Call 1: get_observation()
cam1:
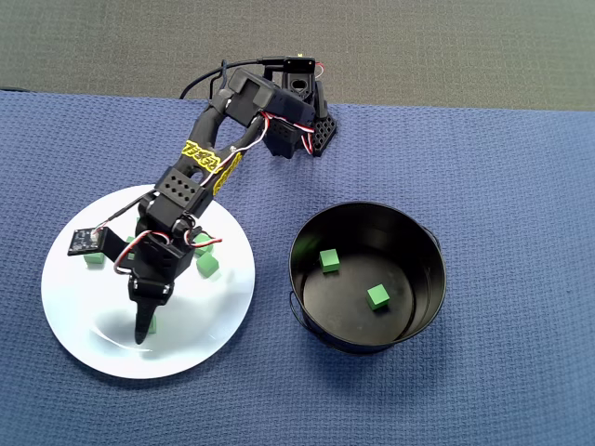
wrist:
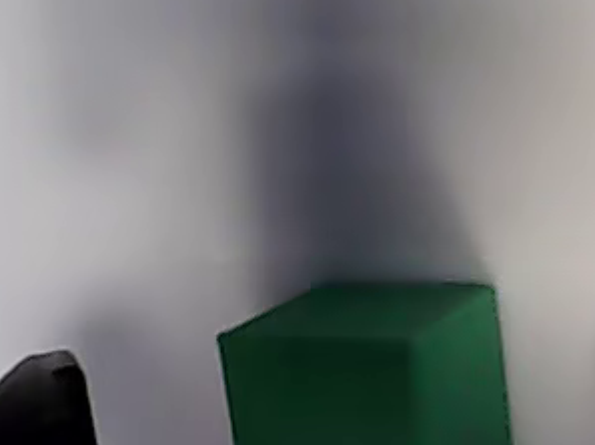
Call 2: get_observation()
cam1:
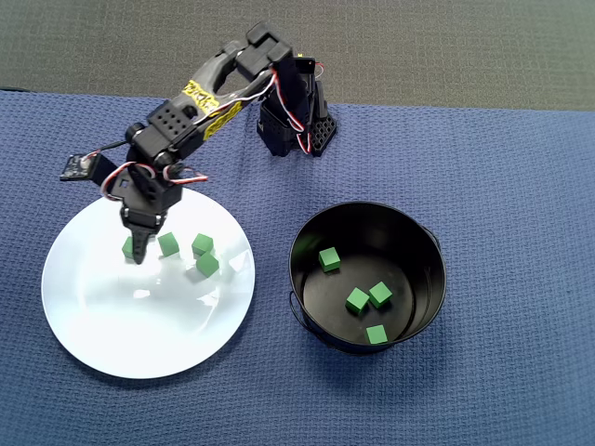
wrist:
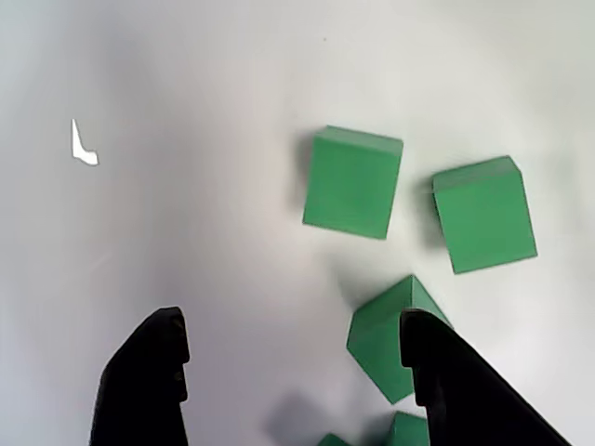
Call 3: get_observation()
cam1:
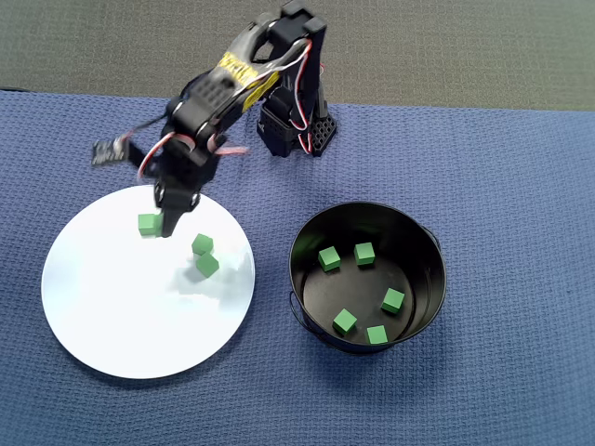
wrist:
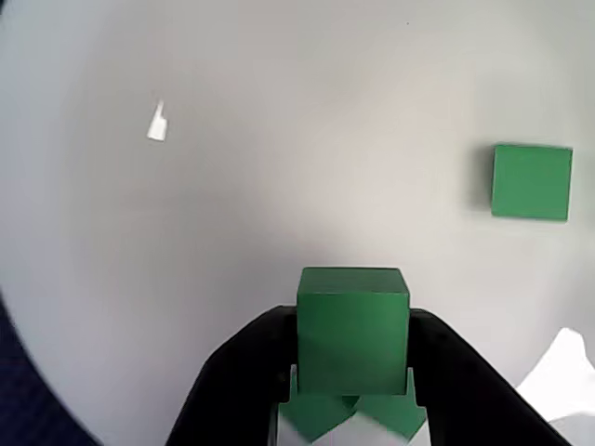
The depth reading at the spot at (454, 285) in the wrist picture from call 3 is 17.2 cm.
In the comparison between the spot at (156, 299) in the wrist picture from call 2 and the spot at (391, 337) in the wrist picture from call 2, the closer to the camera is the spot at (391, 337) in the wrist picture from call 2.
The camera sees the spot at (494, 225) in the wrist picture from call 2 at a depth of 12.4 cm.
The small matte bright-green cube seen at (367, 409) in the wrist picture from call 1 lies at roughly 9.9 cm from the camera.
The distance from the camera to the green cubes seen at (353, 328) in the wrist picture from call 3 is 9.9 cm.
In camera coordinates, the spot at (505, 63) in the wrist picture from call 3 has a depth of 15.6 cm.
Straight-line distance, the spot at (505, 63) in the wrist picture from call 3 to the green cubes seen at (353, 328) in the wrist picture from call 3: 10.8 cm.
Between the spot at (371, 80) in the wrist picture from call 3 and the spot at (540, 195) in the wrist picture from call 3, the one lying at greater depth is the spot at (371, 80) in the wrist picture from call 3.
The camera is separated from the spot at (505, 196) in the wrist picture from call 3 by 14.5 cm.
